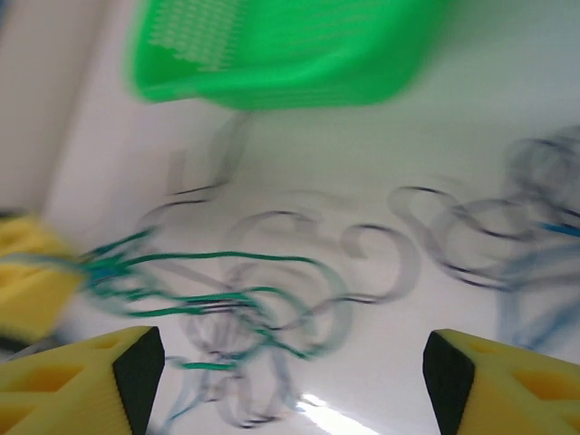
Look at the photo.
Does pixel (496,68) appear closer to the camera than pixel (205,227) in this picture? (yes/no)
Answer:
Yes.
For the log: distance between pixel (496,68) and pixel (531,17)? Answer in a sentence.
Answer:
My estimate is 3.3 centimetres.
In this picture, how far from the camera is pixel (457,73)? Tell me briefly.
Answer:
Estimated at 22.7 centimetres.
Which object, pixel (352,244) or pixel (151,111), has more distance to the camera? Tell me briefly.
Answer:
Looks like pixel (151,111).
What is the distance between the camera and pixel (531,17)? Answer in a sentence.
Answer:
Its depth is about 20.8 centimetres.
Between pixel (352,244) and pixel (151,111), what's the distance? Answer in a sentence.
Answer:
I get 34.2 centimetres.
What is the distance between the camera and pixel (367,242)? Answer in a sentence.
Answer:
It's about 23.8 centimetres away.
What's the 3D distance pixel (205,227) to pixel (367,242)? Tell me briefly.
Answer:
About 16.7 centimetres apart.
